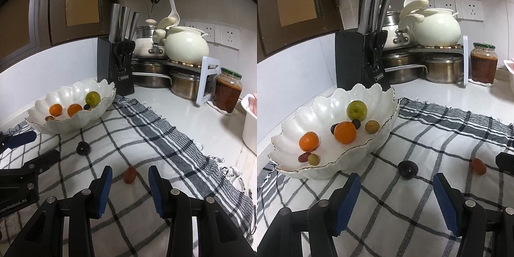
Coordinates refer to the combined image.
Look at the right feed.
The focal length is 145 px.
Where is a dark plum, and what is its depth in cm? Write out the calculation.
Location: (407, 170)
Endpoints: (403, 160), (413, 178)
Apparent size = sqrt((413 - 403)**2 + (178 - 160)**2) = 21 px
Actual size ~ 2.8 cm
Depth = focal length * actual size / apparent size = 145 * 2.8 / 21 = 19.3 cm
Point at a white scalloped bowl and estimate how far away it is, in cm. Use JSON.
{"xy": [374, 95], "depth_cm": 33.1}
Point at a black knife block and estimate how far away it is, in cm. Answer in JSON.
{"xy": [361, 57], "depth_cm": 30.9}
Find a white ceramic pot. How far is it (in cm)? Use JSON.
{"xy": [436, 29], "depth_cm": 31.3}
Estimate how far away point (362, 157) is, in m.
0.20
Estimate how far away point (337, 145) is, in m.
0.28
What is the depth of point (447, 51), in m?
0.35
